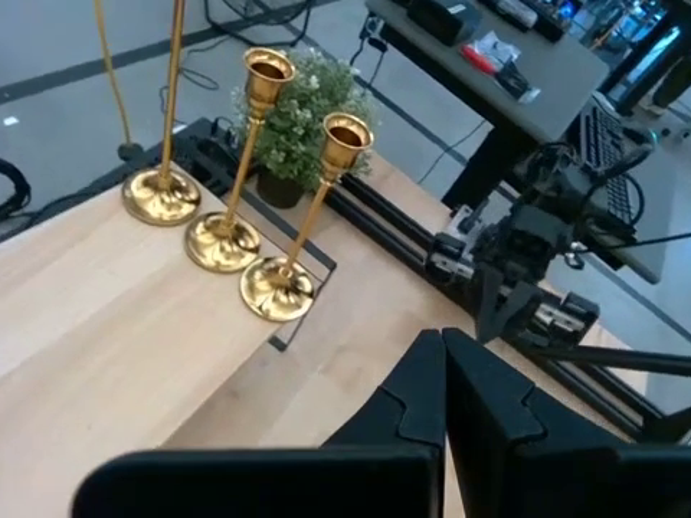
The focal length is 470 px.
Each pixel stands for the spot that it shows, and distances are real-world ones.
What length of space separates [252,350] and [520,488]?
0.358m

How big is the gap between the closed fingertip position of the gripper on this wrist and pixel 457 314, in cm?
61.2

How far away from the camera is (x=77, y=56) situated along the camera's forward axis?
6.223 ft

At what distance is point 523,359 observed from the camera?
2.273ft

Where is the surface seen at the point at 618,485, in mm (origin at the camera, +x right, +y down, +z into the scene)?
(21, 17, 33)

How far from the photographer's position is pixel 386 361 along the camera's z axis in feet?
1.992

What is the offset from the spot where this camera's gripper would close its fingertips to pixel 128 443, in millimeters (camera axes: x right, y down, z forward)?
(-166, 104, 218)

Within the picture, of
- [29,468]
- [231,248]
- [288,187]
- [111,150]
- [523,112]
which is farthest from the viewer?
[111,150]

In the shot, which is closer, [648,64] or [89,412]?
[89,412]

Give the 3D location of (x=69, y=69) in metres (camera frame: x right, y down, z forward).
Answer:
(-1.021, -0.706, 1.842)

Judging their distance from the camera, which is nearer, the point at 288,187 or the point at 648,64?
the point at 288,187

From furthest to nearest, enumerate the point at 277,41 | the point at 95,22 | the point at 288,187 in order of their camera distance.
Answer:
the point at 277,41
the point at 95,22
the point at 288,187

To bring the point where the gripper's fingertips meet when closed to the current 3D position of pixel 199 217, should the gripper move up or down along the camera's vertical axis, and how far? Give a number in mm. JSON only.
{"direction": "up", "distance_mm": 58}

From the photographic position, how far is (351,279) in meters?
0.666

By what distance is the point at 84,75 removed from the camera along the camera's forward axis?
1.849 meters

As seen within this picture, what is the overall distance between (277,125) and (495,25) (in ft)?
2.471

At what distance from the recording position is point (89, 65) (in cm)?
189.1

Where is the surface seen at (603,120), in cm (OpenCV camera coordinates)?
(65.8, -35.4, 112.4)

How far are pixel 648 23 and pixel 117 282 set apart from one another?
13.231ft

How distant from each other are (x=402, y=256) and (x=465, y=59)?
1.477ft

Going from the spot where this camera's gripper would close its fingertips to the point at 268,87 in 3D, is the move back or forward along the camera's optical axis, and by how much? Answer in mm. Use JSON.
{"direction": "forward", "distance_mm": 198}

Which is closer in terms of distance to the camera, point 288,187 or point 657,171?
point 288,187

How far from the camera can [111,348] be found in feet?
1.173

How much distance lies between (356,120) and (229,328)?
205 millimetres

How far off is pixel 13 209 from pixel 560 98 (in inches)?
57.83

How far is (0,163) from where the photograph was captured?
133.3cm

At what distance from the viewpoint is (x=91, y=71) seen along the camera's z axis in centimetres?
187.9
